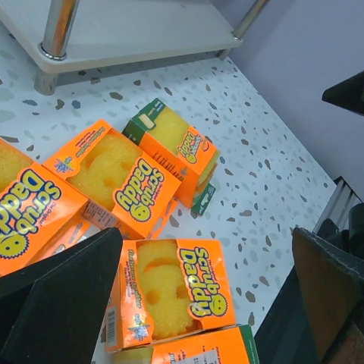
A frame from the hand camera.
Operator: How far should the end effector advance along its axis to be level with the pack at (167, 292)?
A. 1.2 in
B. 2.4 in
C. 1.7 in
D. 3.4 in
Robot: C
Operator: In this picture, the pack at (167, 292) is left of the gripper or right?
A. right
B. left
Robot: B
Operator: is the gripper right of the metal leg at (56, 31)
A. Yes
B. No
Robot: A
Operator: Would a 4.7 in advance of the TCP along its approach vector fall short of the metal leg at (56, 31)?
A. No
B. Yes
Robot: B
